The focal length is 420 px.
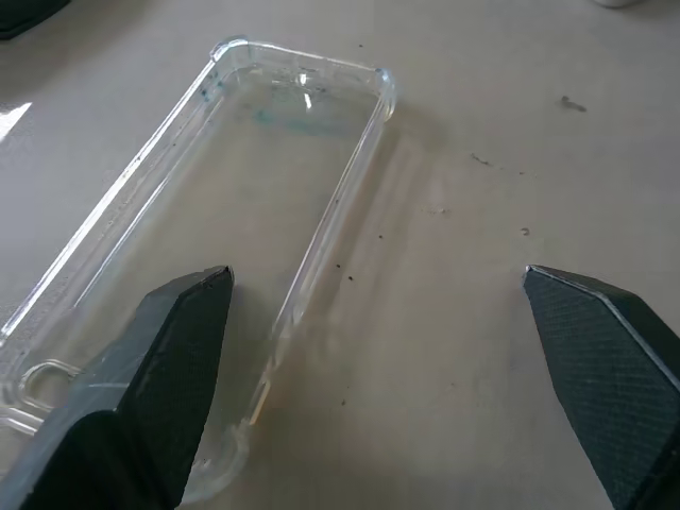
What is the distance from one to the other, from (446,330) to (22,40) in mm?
178

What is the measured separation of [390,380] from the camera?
0.095 meters

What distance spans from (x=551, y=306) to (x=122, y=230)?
10.8 cm

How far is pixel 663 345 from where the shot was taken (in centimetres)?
6.3

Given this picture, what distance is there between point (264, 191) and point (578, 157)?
9.3 centimetres

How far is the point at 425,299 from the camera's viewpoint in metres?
0.104

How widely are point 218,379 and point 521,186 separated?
0.096 metres

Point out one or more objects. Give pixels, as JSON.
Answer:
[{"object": "clear plastic phone case", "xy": [211, 233]}]

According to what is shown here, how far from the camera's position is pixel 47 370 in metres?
0.092

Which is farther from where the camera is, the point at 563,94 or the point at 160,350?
the point at 563,94

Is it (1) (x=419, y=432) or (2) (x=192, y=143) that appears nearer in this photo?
(1) (x=419, y=432)

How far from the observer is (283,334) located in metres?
0.099

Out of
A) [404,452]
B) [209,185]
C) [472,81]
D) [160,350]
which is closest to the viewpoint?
[160,350]

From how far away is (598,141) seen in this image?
12.6cm

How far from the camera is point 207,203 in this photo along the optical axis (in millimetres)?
116

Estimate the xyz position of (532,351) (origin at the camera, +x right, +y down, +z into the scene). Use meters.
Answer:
(0.045, 0.022, 0.097)

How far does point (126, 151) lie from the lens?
0.403ft

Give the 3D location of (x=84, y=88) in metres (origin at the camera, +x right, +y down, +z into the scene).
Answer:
(-0.084, -0.055, 0.136)
